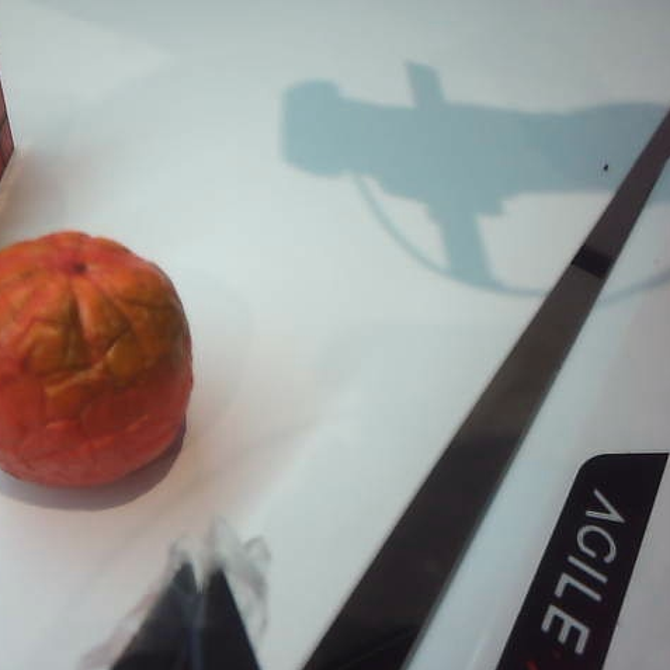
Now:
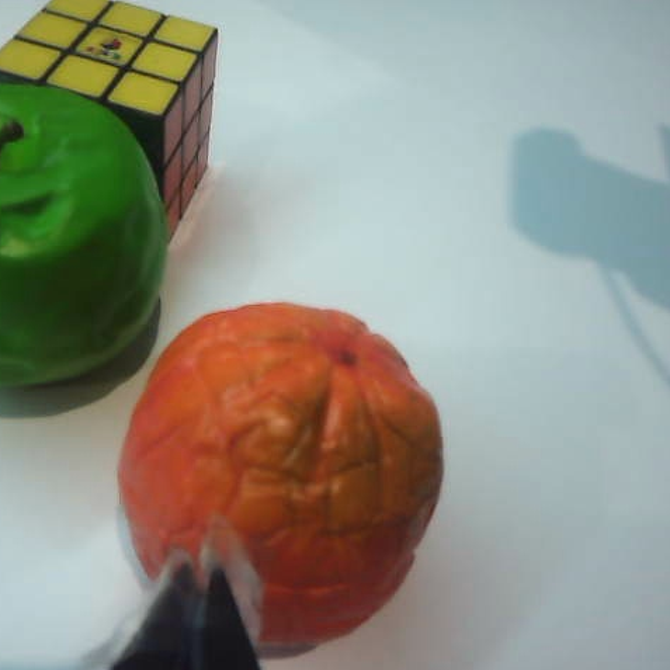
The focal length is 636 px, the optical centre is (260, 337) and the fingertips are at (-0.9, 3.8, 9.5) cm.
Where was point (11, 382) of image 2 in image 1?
out of view
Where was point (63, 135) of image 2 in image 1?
out of view
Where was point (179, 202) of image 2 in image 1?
out of view
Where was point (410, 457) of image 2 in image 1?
[152, 314]
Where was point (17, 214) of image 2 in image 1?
out of view
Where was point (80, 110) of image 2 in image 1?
out of view
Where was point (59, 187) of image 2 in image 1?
out of view
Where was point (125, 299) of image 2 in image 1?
out of view
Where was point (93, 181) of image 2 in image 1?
out of view
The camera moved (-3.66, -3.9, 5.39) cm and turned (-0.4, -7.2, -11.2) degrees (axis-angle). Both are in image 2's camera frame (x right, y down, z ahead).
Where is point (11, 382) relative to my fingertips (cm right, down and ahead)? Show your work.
Same point in image 1: out of view, so can't triangulate
Depth by eye ≈ 16.5 cm
Right of the camera = (x - centre x) · depth / focal length = (11 - 260) · 16.5 / 636 = -6.5 cm
Down from the camera = (y - centre y) · depth / focal length = (382 - 337) · 16.5 / 636 = 1.2 cm
Offset = (right, down, depth) - fingertips = (-6.5, 1.2, 16.5) - (-0.9, 3.8, 9.5) = (-5.6, -2.6, 7.0) cm
Would the fingertips close on that exact spot? no
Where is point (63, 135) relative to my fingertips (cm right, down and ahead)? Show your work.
Same point in image 1: out of view, so can't triangulate
Depth by eye ≈ 15.4 cm
Right of the camera = (x - centre x) · depth / focal length = (63 - 260) · 15.4 / 636 = -4.8 cm
Down from the camera = (y - centre y) · depth / focal length = (135 - 337) · 15.4 / 636 = -4.9 cm
Offset = (right, down, depth) - fingertips = (-4.8, -4.9, 15.4) - (-0.9, 3.8, 9.5) = (-3.9, -8.7, 5.9) cm
Would the fingertips close on that exact spot? no
